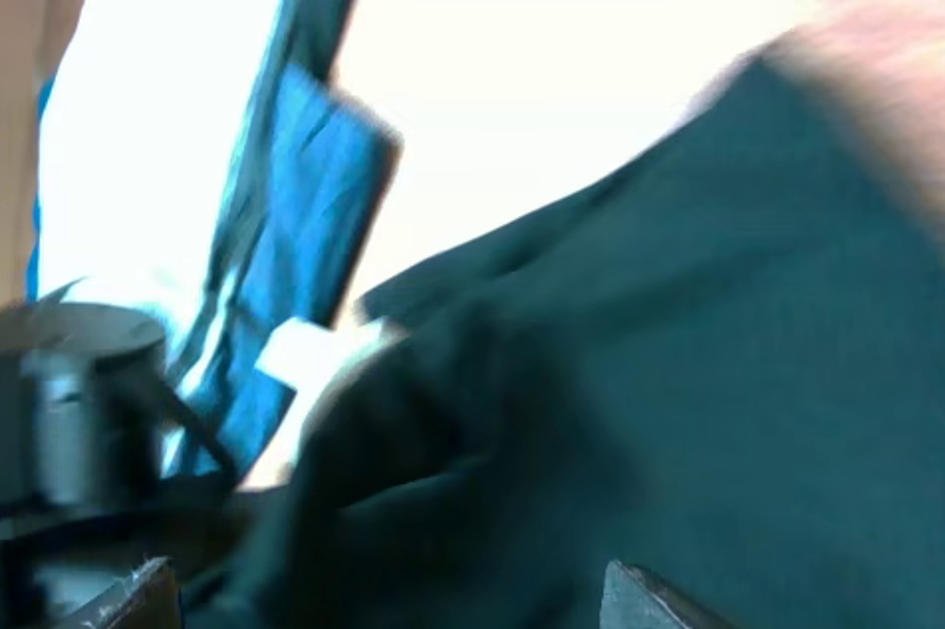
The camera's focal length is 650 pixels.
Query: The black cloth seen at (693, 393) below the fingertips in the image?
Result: No.
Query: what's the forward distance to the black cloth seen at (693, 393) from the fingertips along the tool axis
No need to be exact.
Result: Around 15 cm to go.
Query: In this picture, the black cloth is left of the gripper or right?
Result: Right.
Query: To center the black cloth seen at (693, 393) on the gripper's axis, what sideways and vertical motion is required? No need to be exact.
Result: The gripper should go 11 cm to the right and 5 cm down.
